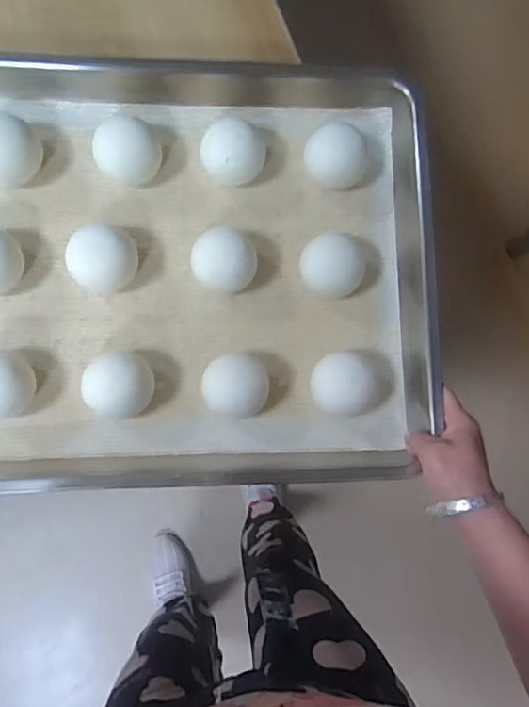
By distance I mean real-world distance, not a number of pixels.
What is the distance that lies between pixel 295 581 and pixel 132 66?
0.653 m

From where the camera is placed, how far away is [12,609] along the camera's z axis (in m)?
1.201

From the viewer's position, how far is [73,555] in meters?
1.262

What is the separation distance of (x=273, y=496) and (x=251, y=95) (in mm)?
859

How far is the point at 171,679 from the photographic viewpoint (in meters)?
0.658

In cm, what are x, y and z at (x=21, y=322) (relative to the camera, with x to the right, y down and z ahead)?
(-23.1, -2.9, 51.8)

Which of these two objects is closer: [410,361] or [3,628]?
[410,361]

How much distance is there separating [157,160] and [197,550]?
0.965m

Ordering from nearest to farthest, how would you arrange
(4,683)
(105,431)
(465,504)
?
1. (465,504)
2. (105,431)
3. (4,683)

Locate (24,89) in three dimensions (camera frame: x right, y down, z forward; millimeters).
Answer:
(-245, -269, 555)

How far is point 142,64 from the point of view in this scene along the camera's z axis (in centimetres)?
57.1

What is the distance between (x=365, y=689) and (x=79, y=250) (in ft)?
1.657

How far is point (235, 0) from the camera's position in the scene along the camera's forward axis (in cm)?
57.1

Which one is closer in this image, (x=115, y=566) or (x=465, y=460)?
(x=465, y=460)

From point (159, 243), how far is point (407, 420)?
297 millimetres

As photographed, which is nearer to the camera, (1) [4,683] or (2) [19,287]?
(2) [19,287]

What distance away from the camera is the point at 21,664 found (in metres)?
1.181

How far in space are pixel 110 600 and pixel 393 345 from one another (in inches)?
40.77

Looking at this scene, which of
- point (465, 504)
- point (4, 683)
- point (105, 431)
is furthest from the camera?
point (4, 683)

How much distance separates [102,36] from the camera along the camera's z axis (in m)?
0.561

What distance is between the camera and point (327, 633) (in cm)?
60.7

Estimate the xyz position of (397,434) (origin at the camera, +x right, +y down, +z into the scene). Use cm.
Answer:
(12.8, 7.7, 52.3)

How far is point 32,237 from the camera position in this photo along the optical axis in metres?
0.519
